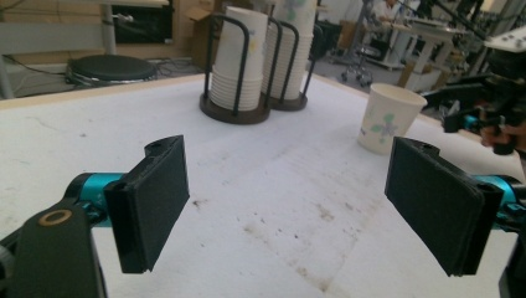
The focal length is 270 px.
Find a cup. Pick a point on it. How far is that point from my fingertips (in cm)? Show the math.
Where the fingertips would meet: at (286, 166), depth ≈ 11.4 cm
Cup: at (395, 104), depth ≈ 33.1 cm
Forward = object depth − fingertip depth = 33.1 − 11.4 = 21.7 cm
Right of the fingertips ≈ 15.3 cm
Down from the fingertips ≈ -6.2 cm
Straight-line distance = √(forward² + right² + down²) = √(21.7² + 15.3² + (-6.2)²) = 27.3 cm
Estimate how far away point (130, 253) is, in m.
0.070
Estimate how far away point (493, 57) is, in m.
0.334
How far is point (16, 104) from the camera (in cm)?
31.3
